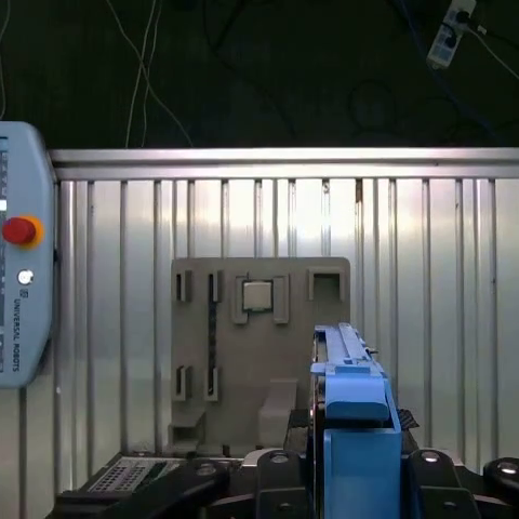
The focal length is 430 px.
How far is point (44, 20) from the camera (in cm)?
135.3
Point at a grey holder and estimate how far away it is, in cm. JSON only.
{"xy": [220, 346], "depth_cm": 49.7}
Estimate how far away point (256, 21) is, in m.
1.350
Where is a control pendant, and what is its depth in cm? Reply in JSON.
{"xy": [3, 271], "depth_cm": 47.1}
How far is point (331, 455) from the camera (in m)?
0.117
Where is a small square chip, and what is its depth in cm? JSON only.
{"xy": [258, 295], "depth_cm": 49.0}
